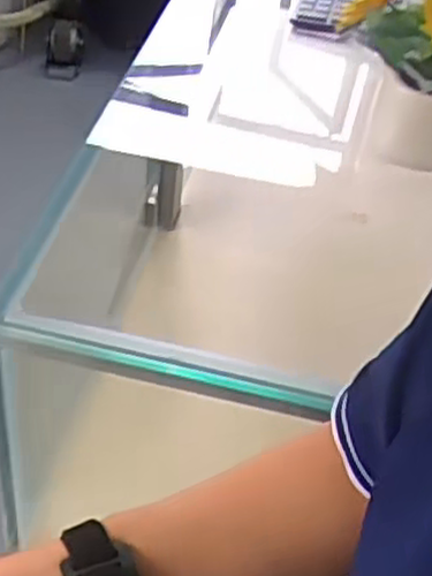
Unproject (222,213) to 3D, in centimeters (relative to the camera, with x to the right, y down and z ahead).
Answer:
(1.0, -10.8, 122.7)

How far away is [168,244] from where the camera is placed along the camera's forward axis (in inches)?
45.69

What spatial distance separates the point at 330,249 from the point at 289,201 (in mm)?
97

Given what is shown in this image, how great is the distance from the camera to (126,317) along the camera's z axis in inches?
46.10

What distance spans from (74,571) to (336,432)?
0.151 metres

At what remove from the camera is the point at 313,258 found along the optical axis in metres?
1.290

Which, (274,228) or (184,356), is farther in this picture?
(274,228)

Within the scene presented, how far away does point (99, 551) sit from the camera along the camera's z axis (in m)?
0.408

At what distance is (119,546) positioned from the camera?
0.415 metres

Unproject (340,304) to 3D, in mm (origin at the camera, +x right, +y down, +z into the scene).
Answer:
(198, 27, 1332)

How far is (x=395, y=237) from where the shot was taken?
130.2cm

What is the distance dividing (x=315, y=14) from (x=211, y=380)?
1.927 feet

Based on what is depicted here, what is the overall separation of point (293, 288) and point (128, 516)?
89.8 cm

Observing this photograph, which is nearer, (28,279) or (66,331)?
(66,331)

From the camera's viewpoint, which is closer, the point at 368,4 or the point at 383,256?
the point at 368,4

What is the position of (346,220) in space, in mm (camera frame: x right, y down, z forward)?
(197, -102, 1277)

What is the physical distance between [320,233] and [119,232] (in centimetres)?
63.2

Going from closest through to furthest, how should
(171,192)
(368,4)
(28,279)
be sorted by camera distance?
(28,279) < (368,4) < (171,192)

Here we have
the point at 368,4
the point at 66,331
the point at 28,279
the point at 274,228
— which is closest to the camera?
the point at 66,331

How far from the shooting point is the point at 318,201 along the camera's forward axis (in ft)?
4.208

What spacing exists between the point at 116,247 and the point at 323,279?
63.1 centimetres

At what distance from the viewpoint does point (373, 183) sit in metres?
1.252

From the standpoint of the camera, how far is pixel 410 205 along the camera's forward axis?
4.183 feet
